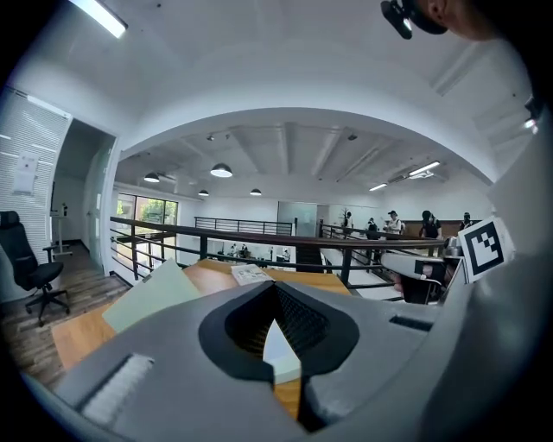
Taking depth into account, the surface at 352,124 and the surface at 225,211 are 298.7in apart.
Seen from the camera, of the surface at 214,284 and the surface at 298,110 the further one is the surface at 298,110.
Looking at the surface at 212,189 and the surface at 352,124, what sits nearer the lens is the surface at 352,124.
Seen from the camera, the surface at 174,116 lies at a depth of 46.0in.
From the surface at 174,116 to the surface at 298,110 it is 61.0in.
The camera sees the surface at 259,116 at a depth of 44.3in.
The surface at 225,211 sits 298.5in from the camera.
